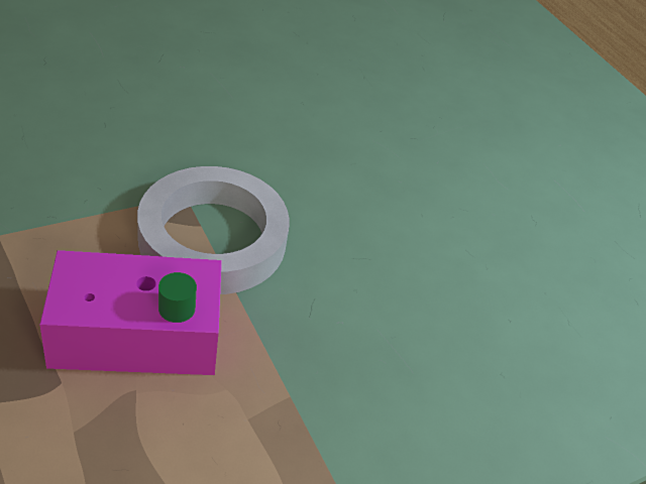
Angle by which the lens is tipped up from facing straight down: 45°
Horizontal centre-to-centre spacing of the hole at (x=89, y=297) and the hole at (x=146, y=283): 3.6 cm
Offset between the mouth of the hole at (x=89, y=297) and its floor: 0.6 cm
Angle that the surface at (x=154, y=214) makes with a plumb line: 90°
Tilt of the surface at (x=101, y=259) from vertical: 90°
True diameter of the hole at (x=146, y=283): 1.2 cm
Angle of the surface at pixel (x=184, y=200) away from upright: 0°
